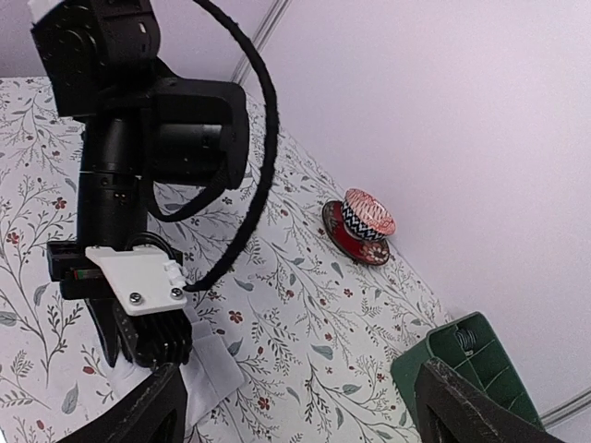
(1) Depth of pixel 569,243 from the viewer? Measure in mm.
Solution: 433 mm
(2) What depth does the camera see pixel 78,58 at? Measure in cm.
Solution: 13.3 cm
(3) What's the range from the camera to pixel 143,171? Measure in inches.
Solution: 7.7 in
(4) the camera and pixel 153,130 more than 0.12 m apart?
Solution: yes
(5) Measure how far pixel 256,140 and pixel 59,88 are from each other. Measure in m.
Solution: 0.536 m
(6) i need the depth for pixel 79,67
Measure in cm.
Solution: 13.7 cm
